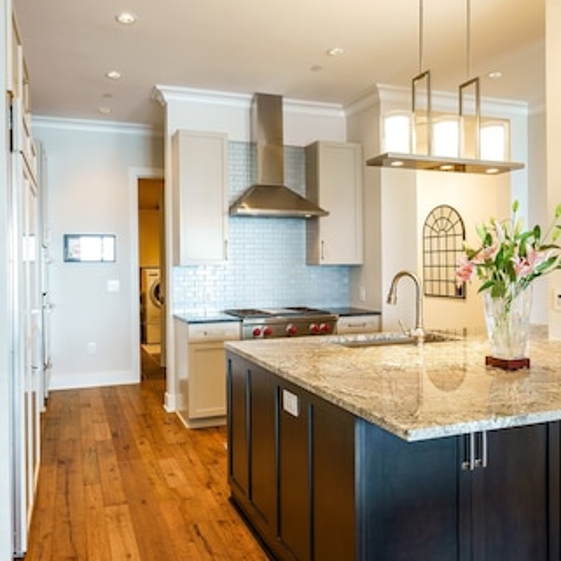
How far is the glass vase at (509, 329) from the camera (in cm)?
215.2
